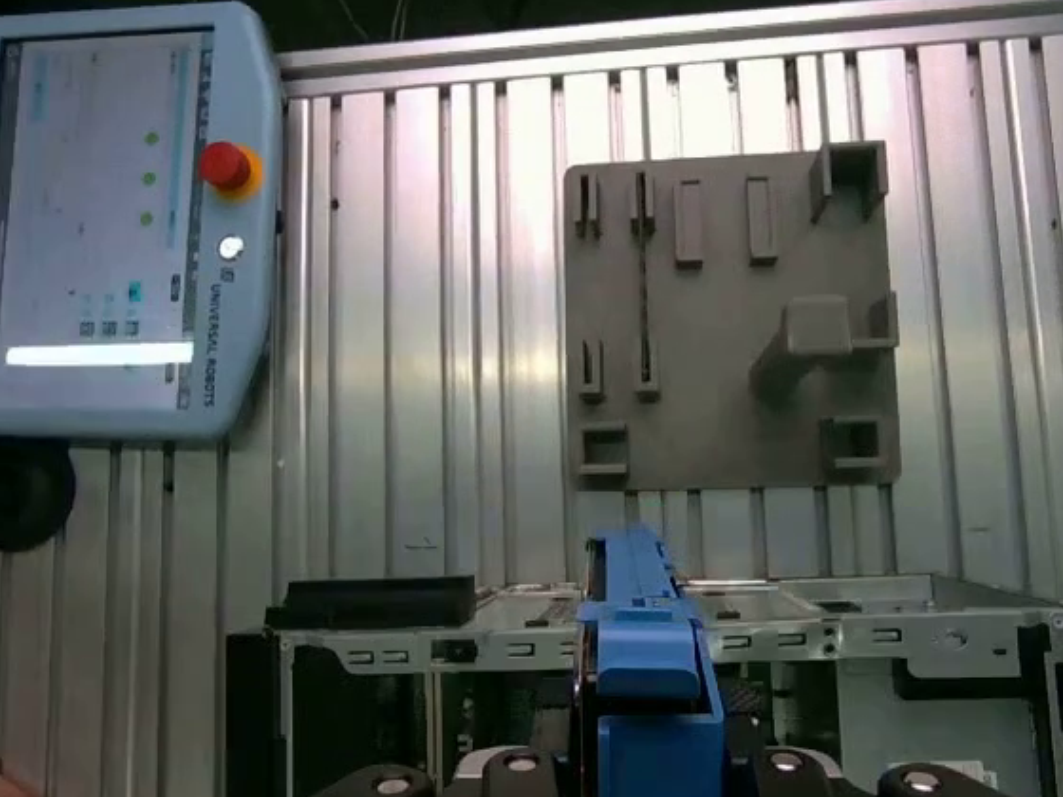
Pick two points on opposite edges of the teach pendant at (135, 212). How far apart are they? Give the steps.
Actual size: about 29.9 cm
Edges: (135, 8), (135, 439)
Size in pixels = 439 - 8 = 431 px
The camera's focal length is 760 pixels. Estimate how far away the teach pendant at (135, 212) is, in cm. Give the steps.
Depth = focal length * actual size / size in pixels = 760 * 29.9 / 431 = 52.7 cm
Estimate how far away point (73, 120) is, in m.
0.52
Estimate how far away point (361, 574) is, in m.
0.50
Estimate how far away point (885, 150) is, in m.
0.45
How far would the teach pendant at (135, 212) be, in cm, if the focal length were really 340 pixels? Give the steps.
Depth = focal length * actual size / size in pixels = 340 * 29.9 / 431 = 23.6 cm
